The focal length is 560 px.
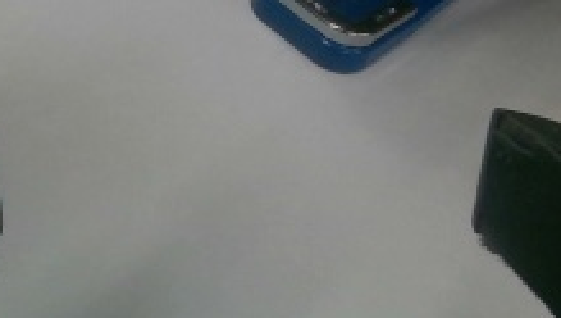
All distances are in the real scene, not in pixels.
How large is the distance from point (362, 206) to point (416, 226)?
0.060 feet

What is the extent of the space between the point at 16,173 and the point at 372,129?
5.01 inches

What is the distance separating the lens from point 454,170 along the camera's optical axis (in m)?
0.22

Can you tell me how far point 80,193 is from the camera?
16.3 cm

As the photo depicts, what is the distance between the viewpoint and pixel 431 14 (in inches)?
10.33

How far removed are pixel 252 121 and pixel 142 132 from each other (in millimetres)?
40

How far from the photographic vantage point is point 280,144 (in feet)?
0.65

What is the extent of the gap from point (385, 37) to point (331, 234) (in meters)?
0.09

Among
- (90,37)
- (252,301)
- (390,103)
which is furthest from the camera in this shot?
(390,103)

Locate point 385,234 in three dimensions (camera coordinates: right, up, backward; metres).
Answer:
(0.032, -0.024, -0.189)

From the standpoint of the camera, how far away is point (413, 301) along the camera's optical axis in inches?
7.00

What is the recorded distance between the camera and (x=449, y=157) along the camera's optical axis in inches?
8.60

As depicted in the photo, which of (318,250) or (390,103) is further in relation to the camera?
(390,103)

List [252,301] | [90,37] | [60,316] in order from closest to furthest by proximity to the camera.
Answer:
[60,316] → [252,301] → [90,37]

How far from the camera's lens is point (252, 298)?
0.530ft

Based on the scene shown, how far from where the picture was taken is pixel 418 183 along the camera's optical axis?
8.13 inches

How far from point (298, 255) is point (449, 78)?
116 mm

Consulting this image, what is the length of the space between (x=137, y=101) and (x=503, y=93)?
15.5 centimetres

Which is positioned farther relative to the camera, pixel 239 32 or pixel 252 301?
pixel 239 32

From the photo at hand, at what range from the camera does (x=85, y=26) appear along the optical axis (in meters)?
0.20

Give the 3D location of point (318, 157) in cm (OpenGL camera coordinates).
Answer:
(1.3, 0.1, -20.0)

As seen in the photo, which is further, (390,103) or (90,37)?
(390,103)

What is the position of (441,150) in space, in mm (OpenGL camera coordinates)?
(58, 4, -220)
